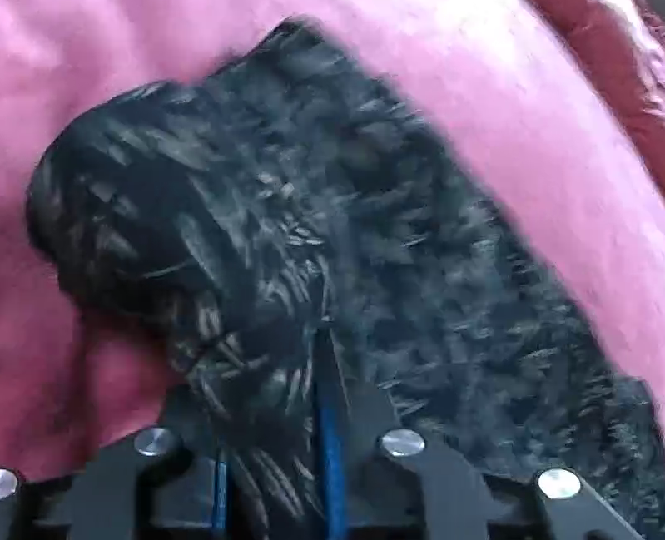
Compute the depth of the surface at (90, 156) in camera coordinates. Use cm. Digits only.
10.4

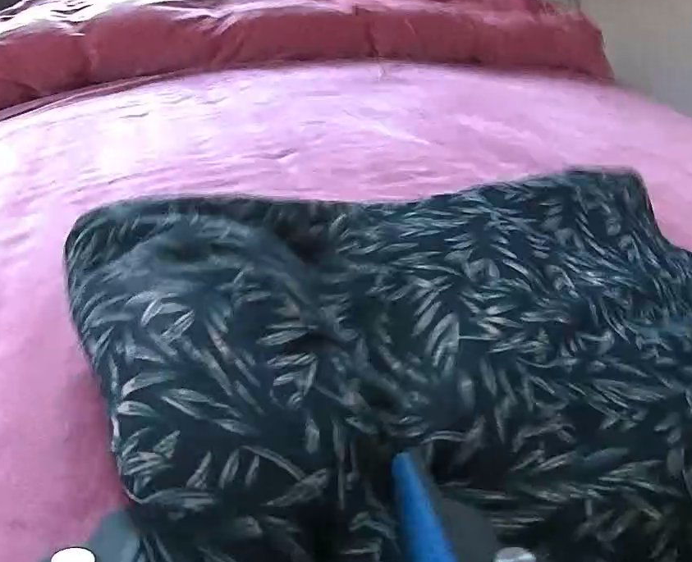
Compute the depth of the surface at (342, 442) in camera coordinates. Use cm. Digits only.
10.8

